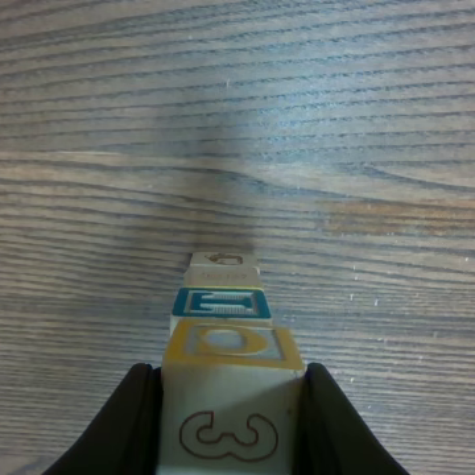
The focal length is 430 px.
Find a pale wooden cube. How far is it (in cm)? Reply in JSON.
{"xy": [234, 367], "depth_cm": 8.4}
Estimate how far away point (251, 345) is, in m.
0.093
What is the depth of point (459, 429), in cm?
22.6
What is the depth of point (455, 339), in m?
0.218
